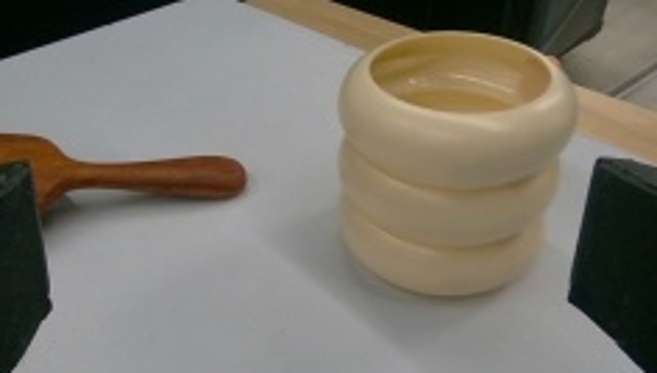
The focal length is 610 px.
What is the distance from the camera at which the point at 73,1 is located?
750 mm

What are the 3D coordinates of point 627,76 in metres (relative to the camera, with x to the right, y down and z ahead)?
(0.944, -0.349, 2.034)

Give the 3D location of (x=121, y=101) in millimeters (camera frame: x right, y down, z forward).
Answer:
(-161, -66, 456)

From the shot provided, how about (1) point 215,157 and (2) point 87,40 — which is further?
(2) point 87,40

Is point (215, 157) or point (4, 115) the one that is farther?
point (4, 115)

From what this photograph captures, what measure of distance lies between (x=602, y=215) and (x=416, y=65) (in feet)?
0.721

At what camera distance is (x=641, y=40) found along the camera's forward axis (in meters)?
2.258

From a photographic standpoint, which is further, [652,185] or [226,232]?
[226,232]

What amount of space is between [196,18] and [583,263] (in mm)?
543

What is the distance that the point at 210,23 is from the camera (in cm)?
57.8

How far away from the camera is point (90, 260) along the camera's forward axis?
31.7 centimetres

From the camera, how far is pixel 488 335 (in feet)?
0.928

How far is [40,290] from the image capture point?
88mm

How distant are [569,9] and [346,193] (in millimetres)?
1677

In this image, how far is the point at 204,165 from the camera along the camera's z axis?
35.6 centimetres

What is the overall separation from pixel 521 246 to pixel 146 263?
0.620 feet

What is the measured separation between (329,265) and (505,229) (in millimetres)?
91

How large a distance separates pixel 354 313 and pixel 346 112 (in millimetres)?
95

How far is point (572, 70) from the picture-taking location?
2.077m

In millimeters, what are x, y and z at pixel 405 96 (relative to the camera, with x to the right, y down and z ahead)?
(38, -45, 311)

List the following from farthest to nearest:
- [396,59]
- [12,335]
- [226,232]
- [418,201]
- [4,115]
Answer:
1. [4,115]
2. [226,232]
3. [396,59]
4. [418,201]
5. [12,335]

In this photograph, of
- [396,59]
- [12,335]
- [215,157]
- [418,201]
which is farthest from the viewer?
[215,157]

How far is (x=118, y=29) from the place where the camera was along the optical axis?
568 millimetres
